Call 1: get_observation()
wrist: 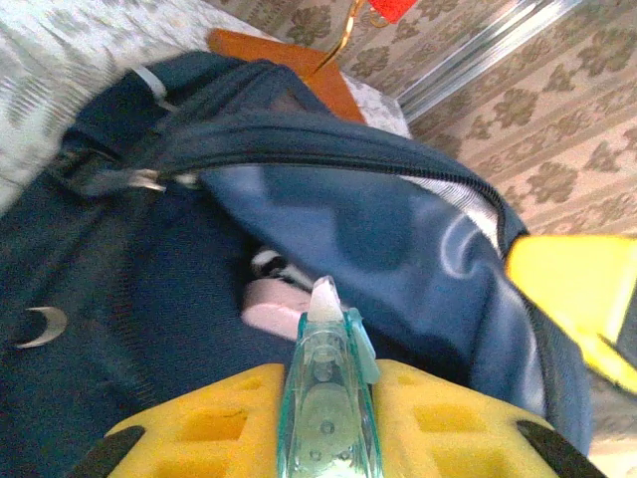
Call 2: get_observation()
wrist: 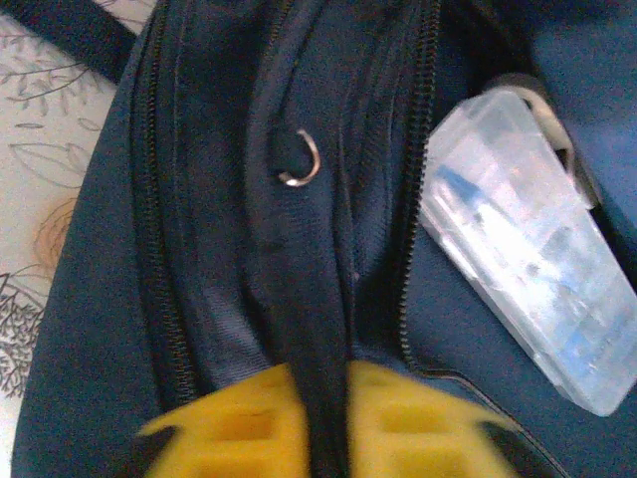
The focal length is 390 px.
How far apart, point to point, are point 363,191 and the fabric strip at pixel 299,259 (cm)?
2.6 cm.
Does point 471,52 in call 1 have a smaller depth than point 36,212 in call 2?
No.
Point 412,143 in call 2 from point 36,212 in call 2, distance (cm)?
13.6 cm.
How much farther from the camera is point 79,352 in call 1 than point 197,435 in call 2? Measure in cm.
6.4 cm.
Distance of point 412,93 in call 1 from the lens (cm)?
73.2 cm.
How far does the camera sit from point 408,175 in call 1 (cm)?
14.8 cm.
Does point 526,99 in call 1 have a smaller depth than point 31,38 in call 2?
No.
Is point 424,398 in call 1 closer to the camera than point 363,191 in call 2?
Yes.
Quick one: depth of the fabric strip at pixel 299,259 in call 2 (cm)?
8.1 cm.
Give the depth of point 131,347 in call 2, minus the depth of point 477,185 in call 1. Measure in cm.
-5.9 cm.
